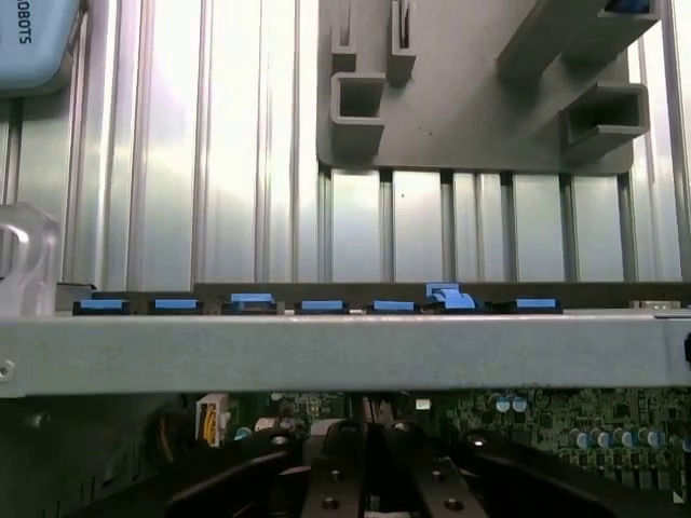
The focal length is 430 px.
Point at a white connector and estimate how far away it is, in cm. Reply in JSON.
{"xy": [212, 420], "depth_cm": 21.3}
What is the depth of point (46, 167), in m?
0.267
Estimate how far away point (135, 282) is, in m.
0.263
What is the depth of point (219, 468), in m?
0.088
